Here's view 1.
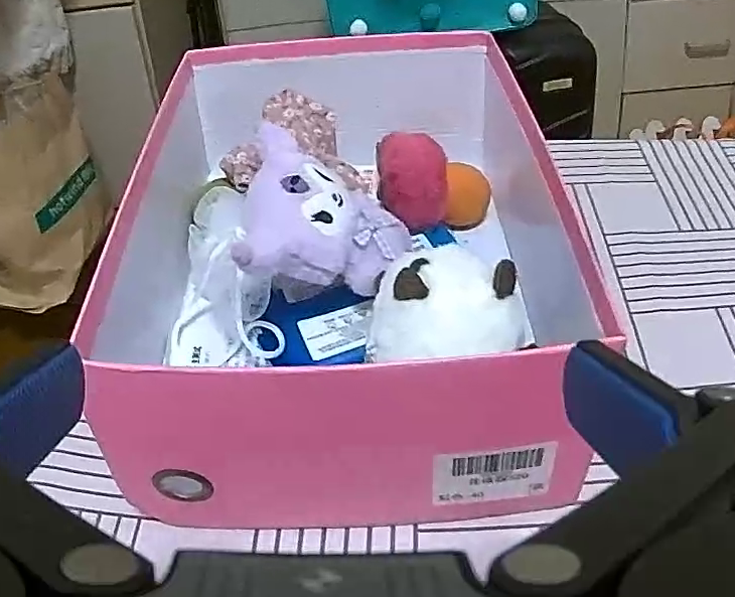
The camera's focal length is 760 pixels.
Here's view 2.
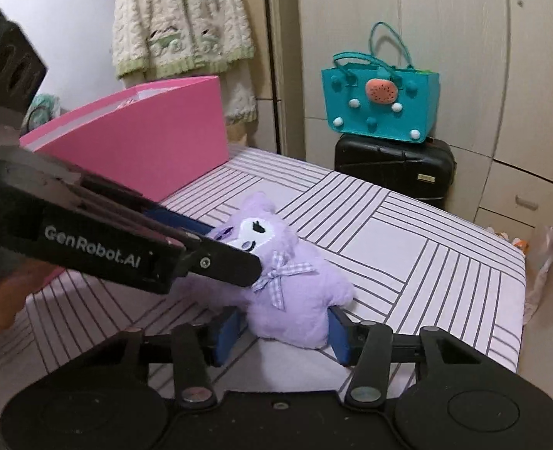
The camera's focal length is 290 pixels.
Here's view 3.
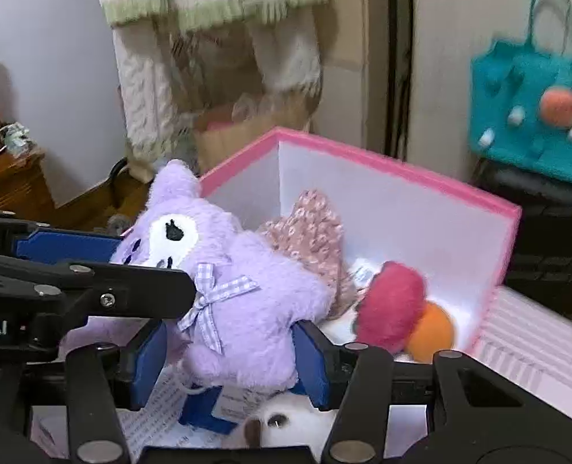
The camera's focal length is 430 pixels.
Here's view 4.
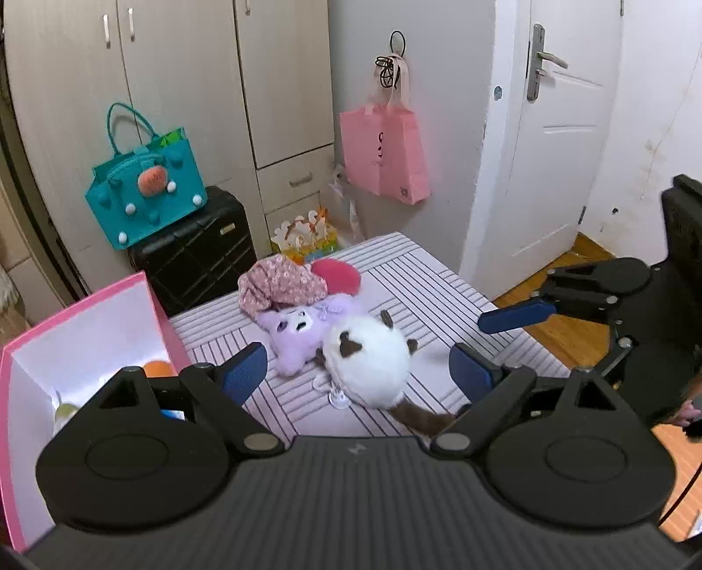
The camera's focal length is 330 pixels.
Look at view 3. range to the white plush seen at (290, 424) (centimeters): 19
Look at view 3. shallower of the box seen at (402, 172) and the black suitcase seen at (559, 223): box
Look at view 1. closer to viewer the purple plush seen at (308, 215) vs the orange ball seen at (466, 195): purple plush
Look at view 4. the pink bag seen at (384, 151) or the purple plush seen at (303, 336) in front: purple plush
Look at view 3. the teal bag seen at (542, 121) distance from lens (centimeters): 65
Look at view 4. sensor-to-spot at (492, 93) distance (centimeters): 61
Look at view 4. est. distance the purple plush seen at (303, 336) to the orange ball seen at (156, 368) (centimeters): 15
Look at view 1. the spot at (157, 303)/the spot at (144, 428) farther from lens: spot at (157, 303)
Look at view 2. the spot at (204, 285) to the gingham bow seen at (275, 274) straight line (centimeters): 4
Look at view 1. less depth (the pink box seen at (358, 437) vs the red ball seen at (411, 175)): pink box
